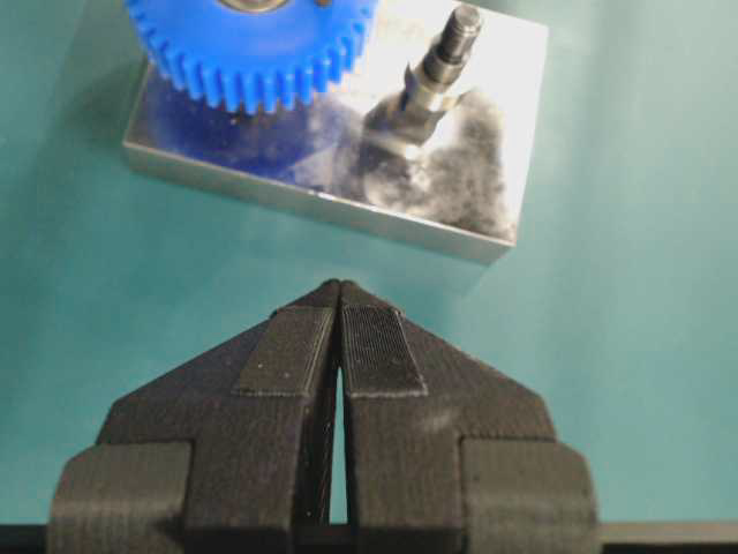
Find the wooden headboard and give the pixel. I'd need a view that shows the wooden headboard, and this one doesn't.
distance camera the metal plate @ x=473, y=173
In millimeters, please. The distance between the lens and the metal plate @ x=473, y=173 is 278 mm.
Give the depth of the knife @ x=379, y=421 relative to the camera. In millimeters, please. This photo doesn't show any knife.
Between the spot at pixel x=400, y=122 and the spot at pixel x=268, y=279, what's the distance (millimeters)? Going straight from the spot at pixel x=400, y=122 to the spot at pixel x=268, y=279 covers 78 mm.
